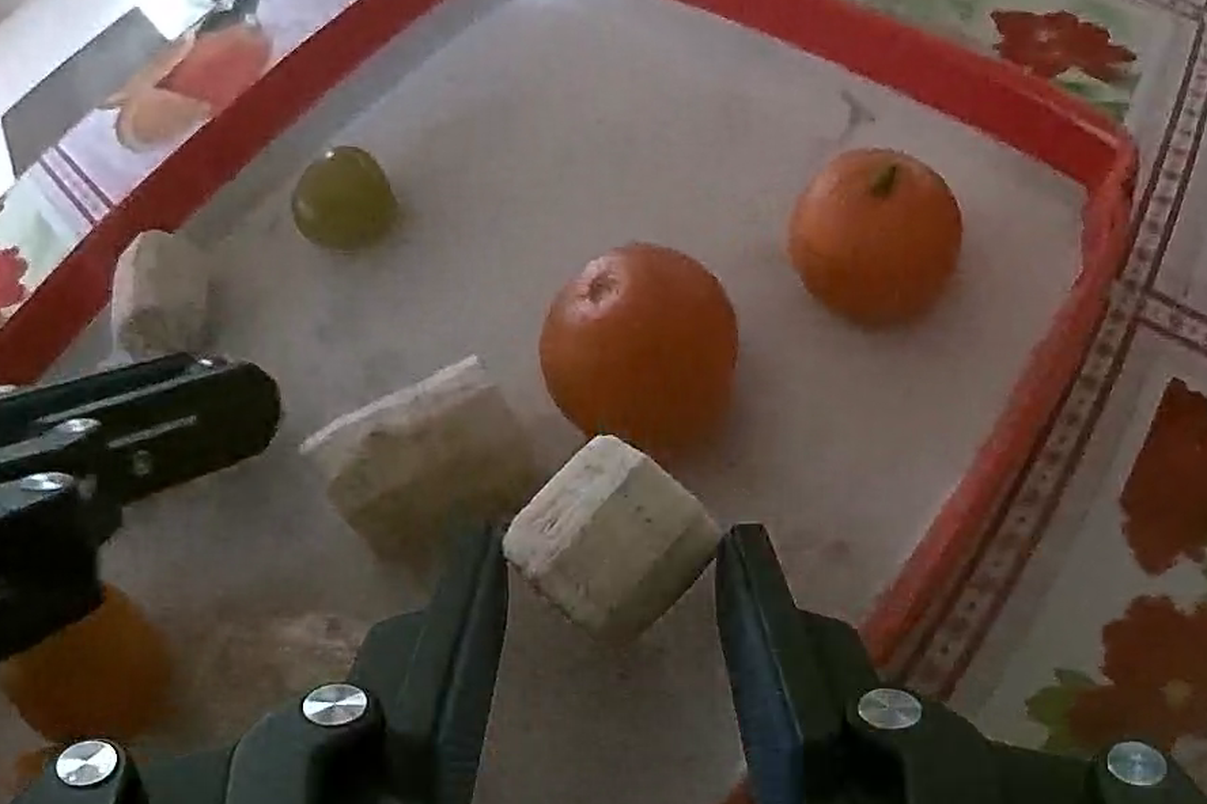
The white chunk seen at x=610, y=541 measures 2.4 cm across.
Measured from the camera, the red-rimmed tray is 24.0 cm away.
